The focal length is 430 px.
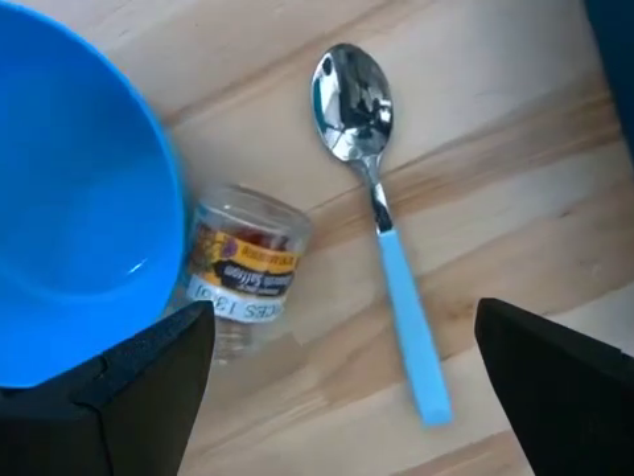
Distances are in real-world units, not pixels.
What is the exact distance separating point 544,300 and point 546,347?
112 mm

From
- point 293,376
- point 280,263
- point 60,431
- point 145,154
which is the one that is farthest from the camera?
point 293,376

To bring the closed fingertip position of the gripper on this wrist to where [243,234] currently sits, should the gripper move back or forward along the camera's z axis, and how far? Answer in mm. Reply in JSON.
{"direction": "forward", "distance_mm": 29}

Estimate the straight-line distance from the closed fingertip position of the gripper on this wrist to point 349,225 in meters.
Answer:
0.07

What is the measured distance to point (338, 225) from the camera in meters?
0.17

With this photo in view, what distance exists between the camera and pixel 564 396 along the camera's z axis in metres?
0.08

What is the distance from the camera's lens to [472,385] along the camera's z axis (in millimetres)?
190

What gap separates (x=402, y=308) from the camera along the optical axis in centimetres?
17.4

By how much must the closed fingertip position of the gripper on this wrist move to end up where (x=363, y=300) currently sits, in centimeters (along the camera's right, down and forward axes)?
(1.2, 0.7, 7.3)

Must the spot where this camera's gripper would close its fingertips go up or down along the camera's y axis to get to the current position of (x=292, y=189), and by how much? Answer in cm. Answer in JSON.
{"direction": "up", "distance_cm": 3.9}

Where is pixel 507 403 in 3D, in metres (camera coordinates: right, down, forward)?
(0.042, 0.036, 0.093)

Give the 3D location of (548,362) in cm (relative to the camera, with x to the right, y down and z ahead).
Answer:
(4.3, 2.3, 7.9)

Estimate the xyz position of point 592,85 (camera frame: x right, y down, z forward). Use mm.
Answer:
(101, -56, 158)

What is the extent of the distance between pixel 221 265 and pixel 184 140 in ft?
0.19

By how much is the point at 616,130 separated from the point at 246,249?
14.4 cm

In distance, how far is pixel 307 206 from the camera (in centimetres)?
17.3

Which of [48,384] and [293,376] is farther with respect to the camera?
[293,376]

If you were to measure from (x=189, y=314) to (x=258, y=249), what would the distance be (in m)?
0.05

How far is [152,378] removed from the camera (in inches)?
2.88

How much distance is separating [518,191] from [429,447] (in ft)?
0.40

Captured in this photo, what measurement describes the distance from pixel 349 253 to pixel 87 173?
0.11m

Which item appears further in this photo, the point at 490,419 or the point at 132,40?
the point at 490,419

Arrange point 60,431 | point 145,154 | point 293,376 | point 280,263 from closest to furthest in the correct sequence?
point 60,431 < point 280,263 < point 145,154 < point 293,376

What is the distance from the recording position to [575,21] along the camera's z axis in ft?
0.51

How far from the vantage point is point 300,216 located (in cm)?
15.9

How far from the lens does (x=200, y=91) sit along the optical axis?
162 mm

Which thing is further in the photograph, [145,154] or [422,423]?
[422,423]
